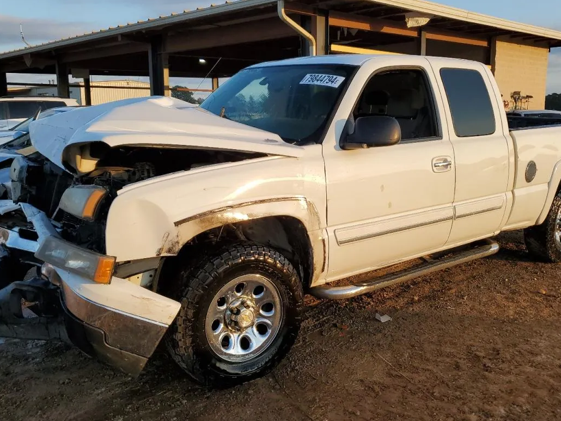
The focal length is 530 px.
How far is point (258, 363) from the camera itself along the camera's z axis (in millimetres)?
3234

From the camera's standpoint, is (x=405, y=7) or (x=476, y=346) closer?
(x=476, y=346)

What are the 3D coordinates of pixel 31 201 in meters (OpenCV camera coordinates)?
(-1.74, -0.06, 3.76)

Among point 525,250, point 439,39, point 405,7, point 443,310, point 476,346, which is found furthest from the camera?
point 439,39

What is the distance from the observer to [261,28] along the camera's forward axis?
12.3 metres

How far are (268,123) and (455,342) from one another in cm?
209

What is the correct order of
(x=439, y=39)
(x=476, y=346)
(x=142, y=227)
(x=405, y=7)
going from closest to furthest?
(x=142, y=227)
(x=476, y=346)
(x=405, y=7)
(x=439, y=39)

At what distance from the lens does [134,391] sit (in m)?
3.20

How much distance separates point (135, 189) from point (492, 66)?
16.4 m

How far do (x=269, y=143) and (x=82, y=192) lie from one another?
1.10 m

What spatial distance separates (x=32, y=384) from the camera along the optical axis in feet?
10.8

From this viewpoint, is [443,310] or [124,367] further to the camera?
[443,310]

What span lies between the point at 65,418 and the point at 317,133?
227 centimetres

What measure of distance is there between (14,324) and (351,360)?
2086mm

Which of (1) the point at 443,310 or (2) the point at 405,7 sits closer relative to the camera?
(1) the point at 443,310

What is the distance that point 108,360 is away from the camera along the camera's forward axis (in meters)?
2.79

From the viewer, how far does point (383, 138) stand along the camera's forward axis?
3.37 meters

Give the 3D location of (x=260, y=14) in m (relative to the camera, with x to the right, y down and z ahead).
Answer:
(-0.43, -4.23, 11.53)

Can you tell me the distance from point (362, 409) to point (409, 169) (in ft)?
5.69

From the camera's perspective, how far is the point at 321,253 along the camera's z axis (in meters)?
3.45

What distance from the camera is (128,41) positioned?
15.1m

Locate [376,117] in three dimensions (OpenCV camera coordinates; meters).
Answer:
(0.62, -0.60, 3.39)

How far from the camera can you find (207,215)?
2.92 m
